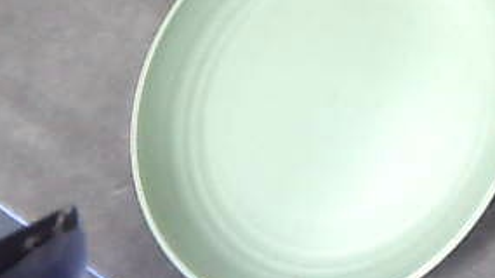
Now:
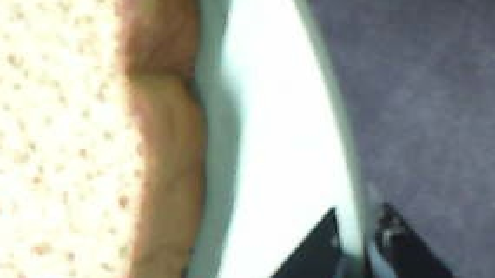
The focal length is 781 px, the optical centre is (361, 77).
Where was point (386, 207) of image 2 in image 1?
on the gripper
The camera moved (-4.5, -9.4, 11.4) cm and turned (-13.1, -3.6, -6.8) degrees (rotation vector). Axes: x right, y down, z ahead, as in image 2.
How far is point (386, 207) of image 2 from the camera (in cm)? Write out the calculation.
Same point in image 1: it moves with the camera, so can't triangulate
Depth by eye ≈ 13.1 cm
